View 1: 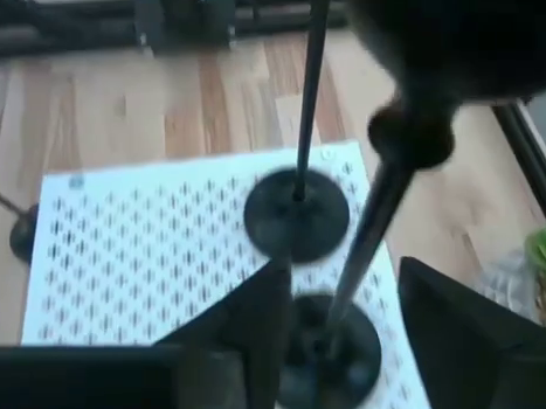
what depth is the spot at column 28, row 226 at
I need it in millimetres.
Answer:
around 390 millimeters
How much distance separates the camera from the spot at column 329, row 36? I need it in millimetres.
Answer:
around 518 millimeters
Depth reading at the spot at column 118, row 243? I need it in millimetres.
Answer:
around 248 millimeters
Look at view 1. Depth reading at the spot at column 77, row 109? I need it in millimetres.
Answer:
around 471 millimeters
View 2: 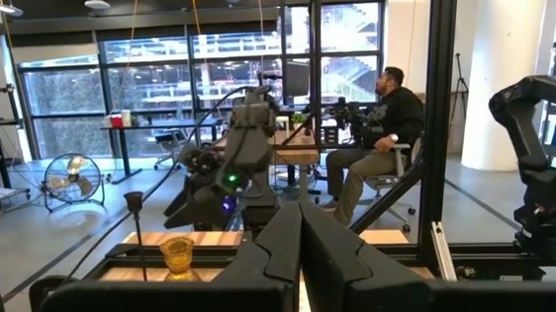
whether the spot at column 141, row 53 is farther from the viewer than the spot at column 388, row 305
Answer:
yes
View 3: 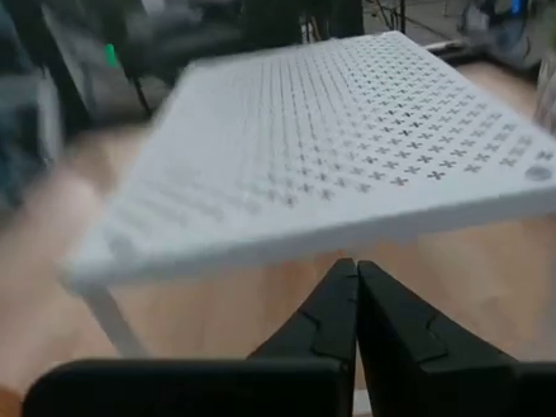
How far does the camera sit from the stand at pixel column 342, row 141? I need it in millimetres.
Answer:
around 219 millimeters
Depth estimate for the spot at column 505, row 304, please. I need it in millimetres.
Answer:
around 274 millimeters
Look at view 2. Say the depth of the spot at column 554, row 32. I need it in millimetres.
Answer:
around 3789 millimeters
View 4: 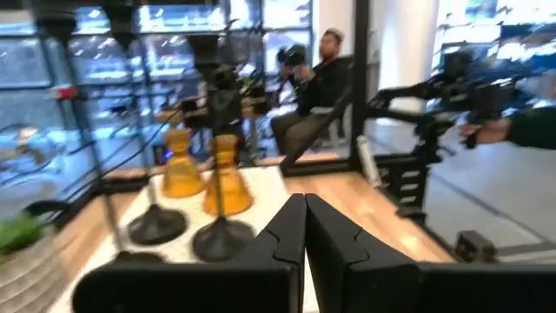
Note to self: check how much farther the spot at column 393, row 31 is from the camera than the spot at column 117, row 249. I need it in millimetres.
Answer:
around 3600 millimeters
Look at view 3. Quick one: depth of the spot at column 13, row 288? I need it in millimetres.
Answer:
around 409 millimeters
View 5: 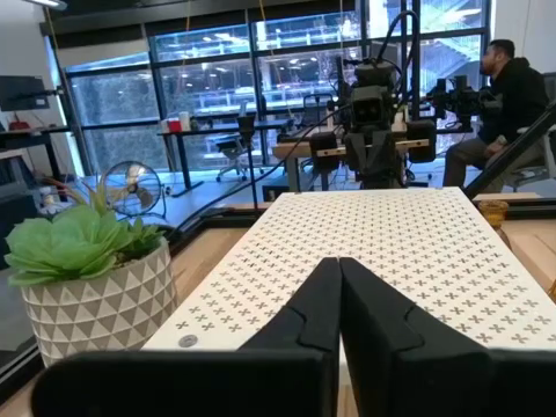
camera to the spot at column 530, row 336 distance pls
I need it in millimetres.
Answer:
around 179 millimeters
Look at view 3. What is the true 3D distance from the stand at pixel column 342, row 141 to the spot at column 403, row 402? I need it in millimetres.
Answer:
around 170 millimeters
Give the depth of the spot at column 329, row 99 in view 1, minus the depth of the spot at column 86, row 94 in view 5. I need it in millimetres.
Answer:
-4431 millimeters
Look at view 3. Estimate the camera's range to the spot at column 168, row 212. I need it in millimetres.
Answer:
around 189 millimeters
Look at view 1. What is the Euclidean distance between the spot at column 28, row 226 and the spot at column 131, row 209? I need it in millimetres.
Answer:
around 196 millimeters
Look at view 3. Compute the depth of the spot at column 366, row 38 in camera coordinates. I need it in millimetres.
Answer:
around 407 millimeters
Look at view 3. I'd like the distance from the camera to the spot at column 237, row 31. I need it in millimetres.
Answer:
around 1020 millimeters
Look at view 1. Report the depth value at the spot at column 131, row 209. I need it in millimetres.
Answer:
around 258 millimeters
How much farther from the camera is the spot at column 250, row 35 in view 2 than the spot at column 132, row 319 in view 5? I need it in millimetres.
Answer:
3948 millimeters
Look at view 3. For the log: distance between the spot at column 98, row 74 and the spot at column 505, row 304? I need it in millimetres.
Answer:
around 771 millimeters
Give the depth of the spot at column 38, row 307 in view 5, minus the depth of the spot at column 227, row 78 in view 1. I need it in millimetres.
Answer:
-163 millimeters
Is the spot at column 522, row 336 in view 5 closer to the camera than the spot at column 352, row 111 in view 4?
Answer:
yes
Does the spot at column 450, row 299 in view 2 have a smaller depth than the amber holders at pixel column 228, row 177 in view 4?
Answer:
yes
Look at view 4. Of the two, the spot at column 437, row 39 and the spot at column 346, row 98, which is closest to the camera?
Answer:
the spot at column 346, row 98
